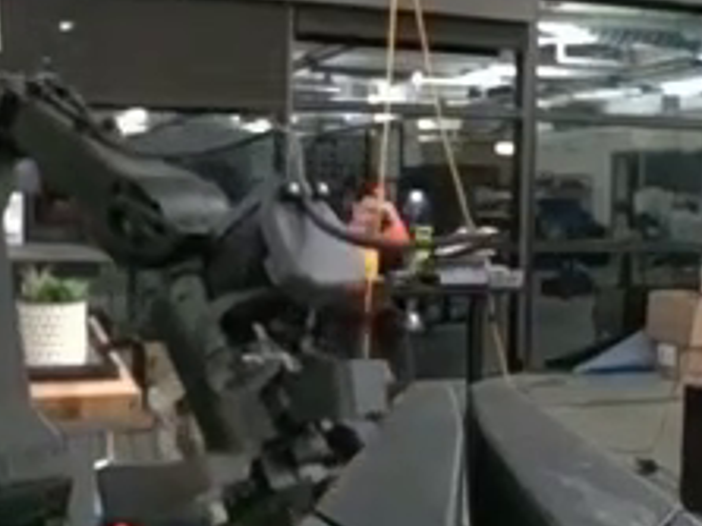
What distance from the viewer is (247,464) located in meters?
0.552

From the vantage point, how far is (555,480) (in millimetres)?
81

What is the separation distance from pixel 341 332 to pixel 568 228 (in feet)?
15.592

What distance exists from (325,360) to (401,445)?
0.473 metres

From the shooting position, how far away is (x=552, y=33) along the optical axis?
5.150 meters

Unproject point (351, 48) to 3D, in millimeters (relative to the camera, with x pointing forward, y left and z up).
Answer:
(4935, -5, 1027)

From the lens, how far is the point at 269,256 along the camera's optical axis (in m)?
0.558

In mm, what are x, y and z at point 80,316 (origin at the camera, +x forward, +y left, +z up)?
(1653, 430, -85)

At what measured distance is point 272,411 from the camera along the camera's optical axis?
1.844 feet

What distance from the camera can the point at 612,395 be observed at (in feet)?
16.461

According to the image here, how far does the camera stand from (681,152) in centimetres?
532.1

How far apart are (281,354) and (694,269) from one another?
511.9 centimetres

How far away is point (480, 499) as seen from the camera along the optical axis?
92 millimetres

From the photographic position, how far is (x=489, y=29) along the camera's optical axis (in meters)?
5.074

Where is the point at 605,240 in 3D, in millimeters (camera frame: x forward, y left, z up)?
(5236, -1313, 113)
